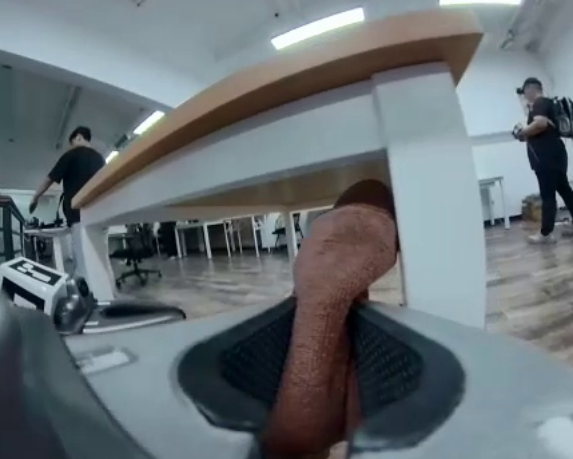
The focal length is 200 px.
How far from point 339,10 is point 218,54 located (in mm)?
1975

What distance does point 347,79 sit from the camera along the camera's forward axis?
0.10 meters

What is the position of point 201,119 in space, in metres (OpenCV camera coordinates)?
(-0.070, -0.082, 0.140)

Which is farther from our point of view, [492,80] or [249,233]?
[249,233]

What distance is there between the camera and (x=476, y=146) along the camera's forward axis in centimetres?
207.9

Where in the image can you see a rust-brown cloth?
(342, 248)

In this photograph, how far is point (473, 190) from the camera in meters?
0.08

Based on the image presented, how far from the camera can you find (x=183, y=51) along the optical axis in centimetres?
208.7

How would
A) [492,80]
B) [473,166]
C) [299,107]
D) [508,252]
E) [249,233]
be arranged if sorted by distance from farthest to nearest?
1. [249,233]
2. [492,80]
3. [508,252]
4. [299,107]
5. [473,166]

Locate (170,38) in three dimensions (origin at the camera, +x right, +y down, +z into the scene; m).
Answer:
(-1.721, -2.441, 1.871)

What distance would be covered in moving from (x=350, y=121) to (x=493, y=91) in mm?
4082

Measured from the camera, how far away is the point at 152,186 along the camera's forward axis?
219 mm

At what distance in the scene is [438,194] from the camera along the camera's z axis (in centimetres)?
8.6

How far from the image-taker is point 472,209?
78 millimetres

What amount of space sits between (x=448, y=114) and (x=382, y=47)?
0.05 metres

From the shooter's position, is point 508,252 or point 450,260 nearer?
point 450,260

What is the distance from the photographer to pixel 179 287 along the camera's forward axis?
7.412ft

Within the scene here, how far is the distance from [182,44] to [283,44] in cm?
150.0
